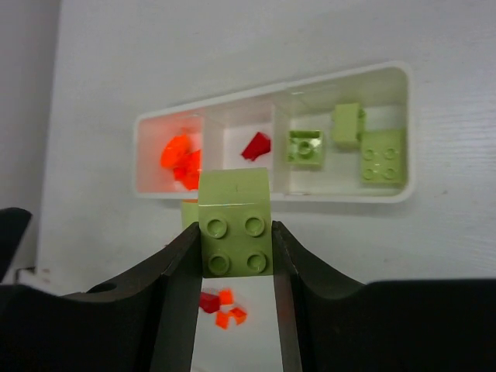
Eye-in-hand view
What is the direct line distance between the yellow-green curved lego seen at 235,220 and the small orange lego seen at 226,296? Answer in centimeters. Digits only. -> 24.5
Estimate depth: the small orange lego seen at 226,296. Answer in centimeters. Digits only. -> 35.1
Along its longest axis, how long is the yellow-green curved lego seen at 235,220? Answer in centimeters. Digits only. -> 4.8
How wide does the hand have to open to take the yellow-green curved lego seen at 235,220? Answer in centimeters. Digits only. -> 3.1
For the long white plastic tray and the yellow-green curved lego seen at 235,220, which is farther from the camera? -> long white plastic tray
